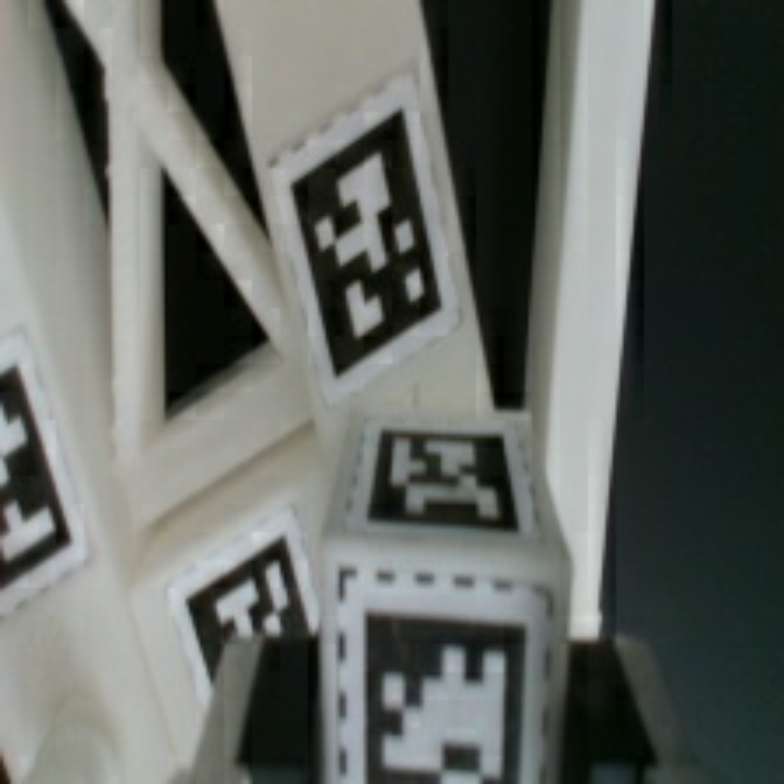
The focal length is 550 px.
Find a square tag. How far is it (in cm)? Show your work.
Pixel: (362, 215)
Opposite edges: (293, 254), (438, 225)
Apparent size = √((438 − 293)² + (254 − 225)²) = 148 px
Real size ≈ 2.6 cm
Depth = focal length × real size ÷ apparent size = 550 × 2.6 ÷ 148 = 9.7 cm
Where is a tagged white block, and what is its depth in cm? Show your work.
Pixel: (446, 568)
Opposite edges: (327, 600), (565, 600)
Apparent size = 565 − 327 = 238 px
Real size ≈ 2.8 cm
Depth = focal length × real size ÷ apparent size = 550 × 2.8 ÷ 238 = 6.5 cm
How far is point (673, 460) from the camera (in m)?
0.206
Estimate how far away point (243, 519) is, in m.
0.106
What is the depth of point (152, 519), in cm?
11.5
